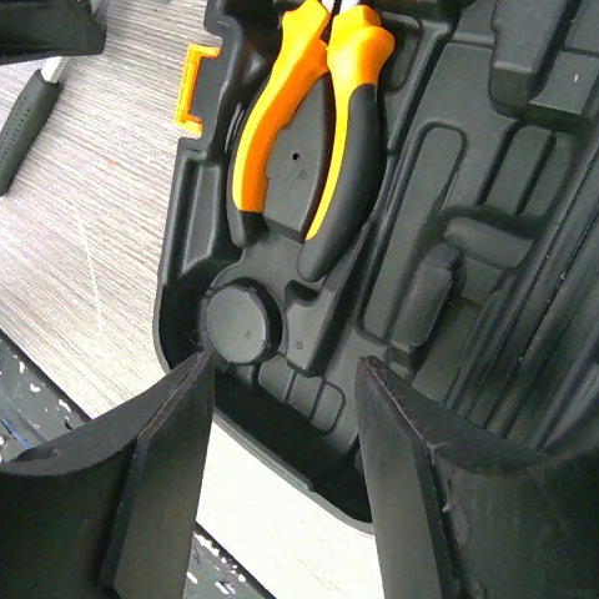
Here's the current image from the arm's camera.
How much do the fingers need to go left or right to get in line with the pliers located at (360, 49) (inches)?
right by 1.0in
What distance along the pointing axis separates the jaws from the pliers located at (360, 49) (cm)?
approx. 8.2cm
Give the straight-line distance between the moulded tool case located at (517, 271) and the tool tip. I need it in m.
approx. 0.073m
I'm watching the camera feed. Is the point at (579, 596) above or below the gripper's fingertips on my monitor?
below
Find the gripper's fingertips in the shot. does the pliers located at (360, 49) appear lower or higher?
higher
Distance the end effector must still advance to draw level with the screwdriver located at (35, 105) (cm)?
approx. 20.2cm
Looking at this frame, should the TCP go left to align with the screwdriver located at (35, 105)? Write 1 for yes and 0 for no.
1
